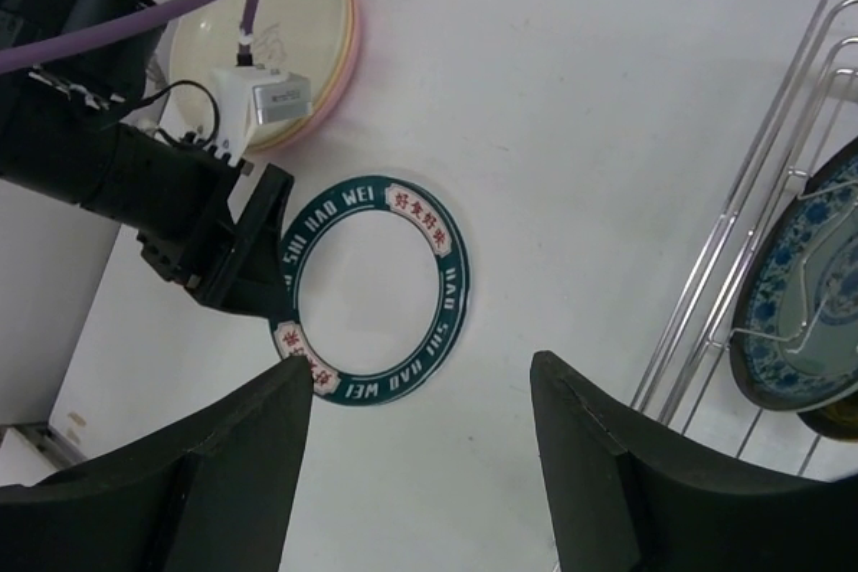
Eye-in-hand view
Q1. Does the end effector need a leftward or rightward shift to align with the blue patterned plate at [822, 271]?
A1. right

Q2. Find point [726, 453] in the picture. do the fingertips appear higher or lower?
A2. higher

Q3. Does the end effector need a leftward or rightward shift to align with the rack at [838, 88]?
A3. right

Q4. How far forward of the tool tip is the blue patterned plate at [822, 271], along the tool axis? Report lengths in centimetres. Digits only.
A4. 10.9

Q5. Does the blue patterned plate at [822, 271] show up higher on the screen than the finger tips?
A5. yes

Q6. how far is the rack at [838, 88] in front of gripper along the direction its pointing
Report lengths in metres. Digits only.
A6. 0.224

